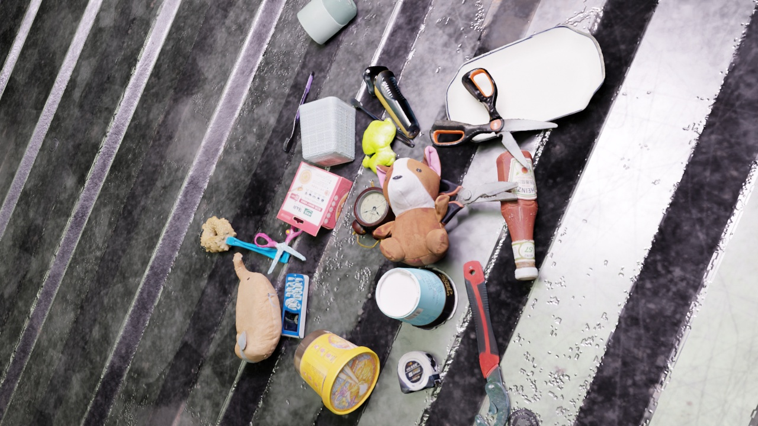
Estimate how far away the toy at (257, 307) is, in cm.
108.5
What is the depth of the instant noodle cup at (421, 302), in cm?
89.3
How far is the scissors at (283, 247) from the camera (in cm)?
110.9
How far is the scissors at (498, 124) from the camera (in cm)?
89.5
